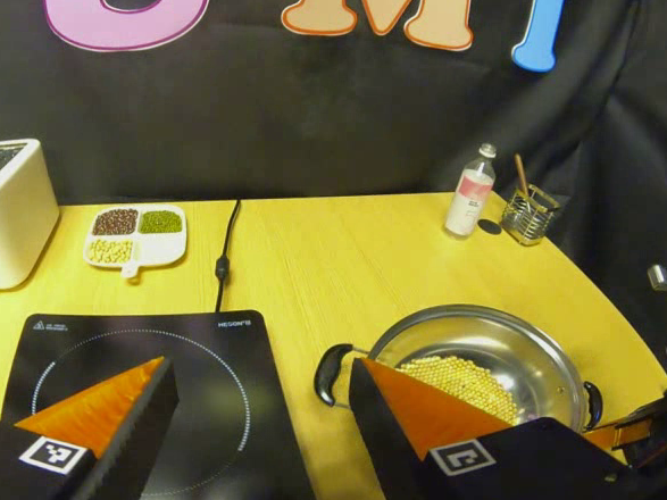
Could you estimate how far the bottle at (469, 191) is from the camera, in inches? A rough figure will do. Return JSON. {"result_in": 23}
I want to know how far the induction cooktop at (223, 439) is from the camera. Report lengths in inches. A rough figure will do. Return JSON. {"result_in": 10}
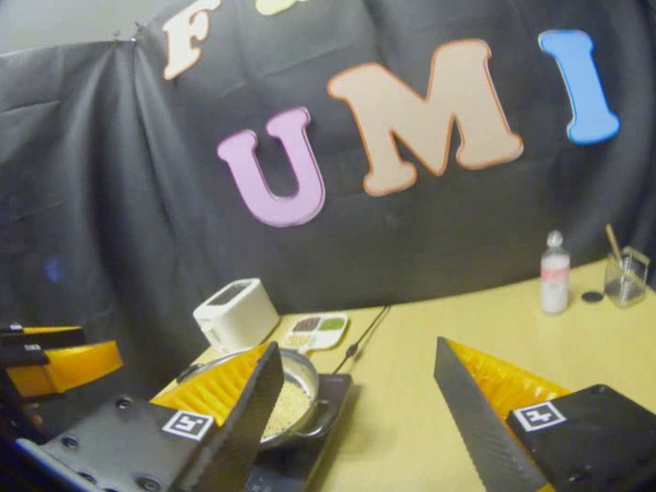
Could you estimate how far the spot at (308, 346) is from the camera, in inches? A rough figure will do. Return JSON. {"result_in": 26}
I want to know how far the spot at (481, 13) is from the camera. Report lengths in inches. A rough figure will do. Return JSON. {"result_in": 16}
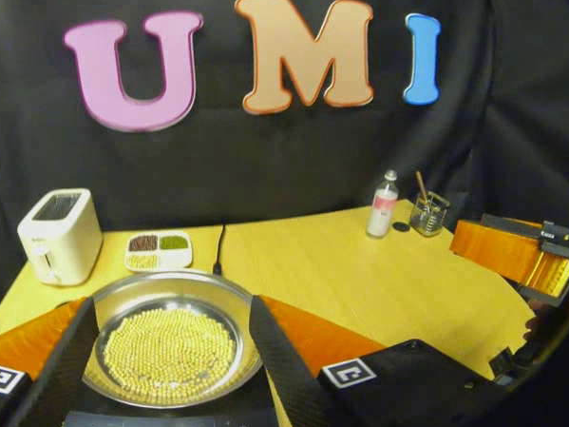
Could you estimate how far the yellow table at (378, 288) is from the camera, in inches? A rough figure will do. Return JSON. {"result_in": 25}
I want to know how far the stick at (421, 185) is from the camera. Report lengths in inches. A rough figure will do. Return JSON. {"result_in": 32}
